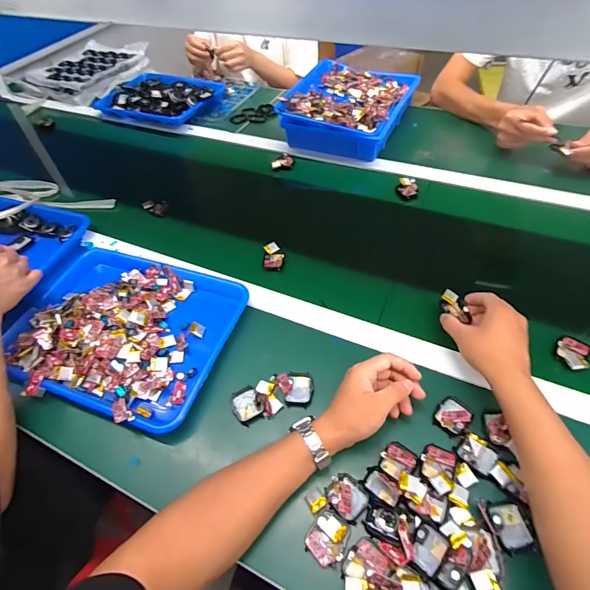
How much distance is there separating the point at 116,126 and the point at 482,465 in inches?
47.50

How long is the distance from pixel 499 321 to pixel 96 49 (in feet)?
4.82

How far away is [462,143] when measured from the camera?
0.82m

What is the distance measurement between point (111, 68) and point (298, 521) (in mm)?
1329

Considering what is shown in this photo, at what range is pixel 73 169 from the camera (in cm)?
139.5

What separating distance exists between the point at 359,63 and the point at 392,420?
240.0 cm

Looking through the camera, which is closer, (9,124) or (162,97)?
(162,97)

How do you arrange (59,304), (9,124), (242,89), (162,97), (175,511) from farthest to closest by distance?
(9,124), (242,89), (162,97), (59,304), (175,511)

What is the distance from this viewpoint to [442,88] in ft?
2.97

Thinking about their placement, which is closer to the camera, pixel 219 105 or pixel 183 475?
pixel 183 475

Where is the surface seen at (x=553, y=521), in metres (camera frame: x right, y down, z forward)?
(0.222, 0.195, 0.315)

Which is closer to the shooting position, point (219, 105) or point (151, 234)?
point (151, 234)

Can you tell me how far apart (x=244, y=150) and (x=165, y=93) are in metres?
0.33

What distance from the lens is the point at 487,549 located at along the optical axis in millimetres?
366

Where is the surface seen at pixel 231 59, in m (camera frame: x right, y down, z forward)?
(-0.176, -0.648, 0.998)

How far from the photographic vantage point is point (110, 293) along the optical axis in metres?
0.57

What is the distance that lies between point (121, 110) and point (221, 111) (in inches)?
10.89

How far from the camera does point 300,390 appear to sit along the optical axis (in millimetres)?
487

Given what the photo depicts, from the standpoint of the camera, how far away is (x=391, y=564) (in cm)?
36.1

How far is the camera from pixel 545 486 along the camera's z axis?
0.33 metres

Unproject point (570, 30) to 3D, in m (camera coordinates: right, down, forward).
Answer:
(0.177, -0.170, 0.236)

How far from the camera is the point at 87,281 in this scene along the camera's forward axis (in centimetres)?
63.2

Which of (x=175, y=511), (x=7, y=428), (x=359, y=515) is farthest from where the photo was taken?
(x=7, y=428)
